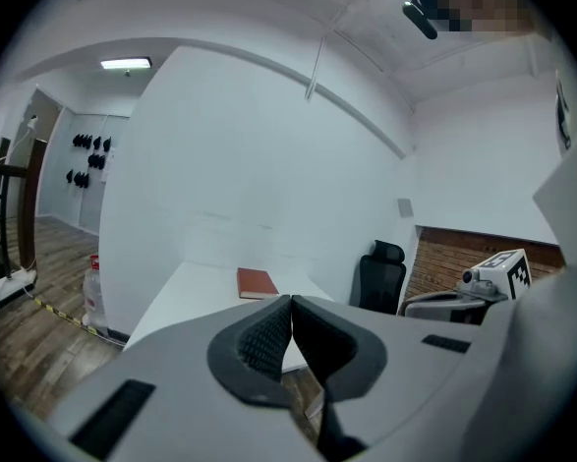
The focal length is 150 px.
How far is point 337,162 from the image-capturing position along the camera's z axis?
960 mm

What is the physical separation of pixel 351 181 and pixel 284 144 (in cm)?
56.2

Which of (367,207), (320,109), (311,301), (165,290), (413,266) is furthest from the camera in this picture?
(413,266)

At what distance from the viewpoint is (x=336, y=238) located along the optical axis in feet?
3.418

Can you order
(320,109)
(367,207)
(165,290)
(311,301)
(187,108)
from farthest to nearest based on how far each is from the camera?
1. (367,207)
2. (320,109)
3. (187,108)
4. (165,290)
5. (311,301)

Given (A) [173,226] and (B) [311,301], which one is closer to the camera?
(B) [311,301]

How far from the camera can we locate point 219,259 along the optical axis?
2.512 ft

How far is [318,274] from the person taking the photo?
102.9 centimetres

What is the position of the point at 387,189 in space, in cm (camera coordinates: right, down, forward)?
(93.7, -38.8, 121.3)

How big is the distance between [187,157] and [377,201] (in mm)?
1424

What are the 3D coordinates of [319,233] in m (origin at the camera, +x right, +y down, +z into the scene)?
(0.211, 0.017, 0.981)

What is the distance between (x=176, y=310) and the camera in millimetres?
362

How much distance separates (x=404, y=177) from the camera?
1.287 m

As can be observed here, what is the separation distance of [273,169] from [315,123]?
1.514ft

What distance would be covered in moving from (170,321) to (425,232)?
6.661 ft

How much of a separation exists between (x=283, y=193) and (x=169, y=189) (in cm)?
62.2

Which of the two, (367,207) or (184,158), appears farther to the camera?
(367,207)

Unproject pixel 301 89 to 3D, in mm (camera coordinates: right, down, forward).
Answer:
(90, -978, 781)

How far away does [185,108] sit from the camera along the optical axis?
22.12 inches

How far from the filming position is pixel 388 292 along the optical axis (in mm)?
1080

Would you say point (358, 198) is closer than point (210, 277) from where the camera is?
No

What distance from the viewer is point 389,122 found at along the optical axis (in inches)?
42.49

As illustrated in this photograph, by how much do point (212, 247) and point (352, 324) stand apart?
0.809 metres
